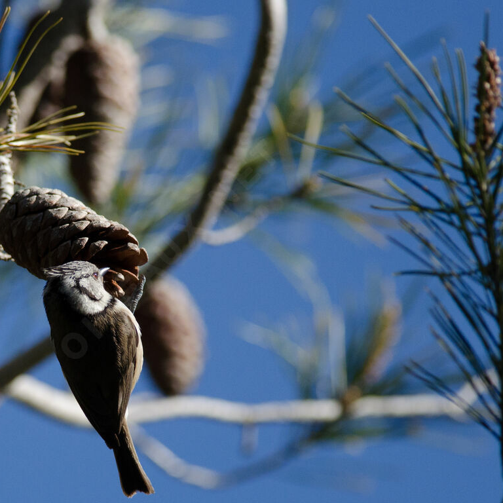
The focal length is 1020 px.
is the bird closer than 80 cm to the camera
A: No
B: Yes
B
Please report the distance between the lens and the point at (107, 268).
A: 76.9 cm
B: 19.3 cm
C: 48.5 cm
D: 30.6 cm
C
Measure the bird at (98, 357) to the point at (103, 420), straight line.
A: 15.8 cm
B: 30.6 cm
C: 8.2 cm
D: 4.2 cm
D
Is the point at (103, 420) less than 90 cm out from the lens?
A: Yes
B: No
A
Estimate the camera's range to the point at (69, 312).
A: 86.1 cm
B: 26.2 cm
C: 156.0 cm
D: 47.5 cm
D
